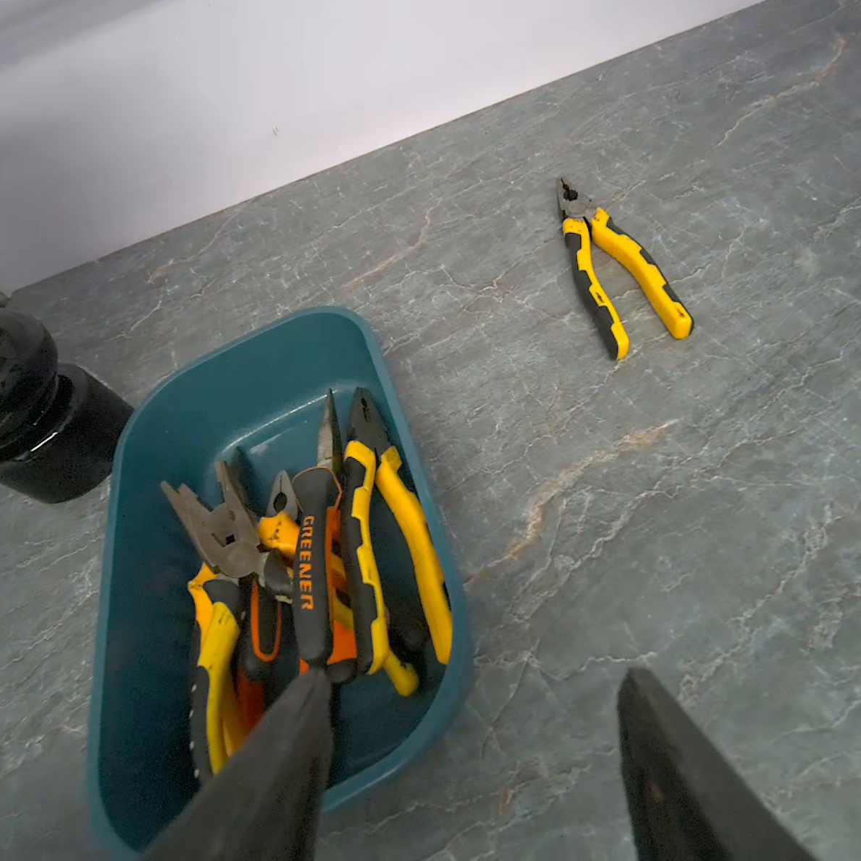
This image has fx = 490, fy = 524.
image from the wrist: is it up or down to get on the pliers at [589, 224] Up.
How far is the dark teal storage box at [242, 399] beyond where the jaws currently end, along the gripper axis? About 24.3 cm.
left or right for the pliers at [589, 224] Right.
How far to the left or right of where the gripper is pointing is the dark teal storage box at [242, 399]? Left 15.2 cm.
What is the depth value of the pliers at [589, 224]? About 36.4 cm.
